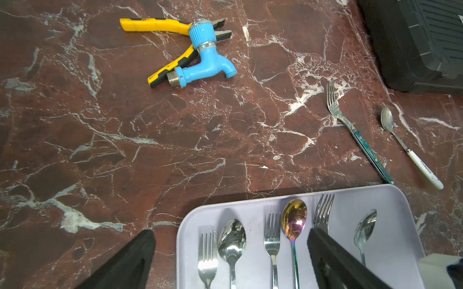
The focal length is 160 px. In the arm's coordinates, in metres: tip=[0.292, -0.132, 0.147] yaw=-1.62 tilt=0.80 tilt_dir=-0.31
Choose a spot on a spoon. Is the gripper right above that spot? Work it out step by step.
Spoon: pixel (386, 114)
Going straight down, the gripper lands at: (206, 214)
Offset right in the picture ≈ 0.347 m
Offset up in the picture ≈ 0.164 m
Picture right, in the arm's axes = (cos(yaw), sin(yaw)) = (cos(-1.62), sin(-1.62)) = (-0.049, -0.999)
Picture up, in the arm's axes = (-sin(yaw), cos(yaw)) = (0.999, -0.049)
Move = offset right × picture right + offset up × picture up = 0.347 × (-0.049, -0.999) + 0.164 × (0.999, -0.049) = (0.147, -0.355) m
New position = tip + move = (0.292, -0.132) + (0.147, -0.355) = (0.439, -0.487) m
Distance to move = √(0.147² + (-0.355)²) = 0.384 m
Lined up (within 0.02 m)? 0.384 ≥ 0.02, so no
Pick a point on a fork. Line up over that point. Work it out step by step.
Fork: pixel (333, 105)
Going straight down, the gripper lands at: (206, 214)
Offset right in the picture ≈ 0.238 m
Offset up in the picture ≈ 0.178 m
Picture right, in the arm's axes = (cos(yaw), sin(yaw)) = (cos(-1.62), sin(-1.62)) = (-0.049, -0.999)
Picture up, in the arm's axes = (-sin(yaw), cos(yaw)) = (0.999, -0.049)
Move = offset right × picture right + offset up × picture up = 0.238 × (-0.049, -0.999) + 0.178 × (0.999, -0.049) = (0.166, -0.246) m
New position = tip + move = (0.292, -0.132) + (0.166, -0.246) = (0.458, -0.378) m
Distance to move = √(0.166² + (-0.246)²) = 0.297 m
Lined up already (within 0.02 m)? 0.297 ≥ 0.02, so no
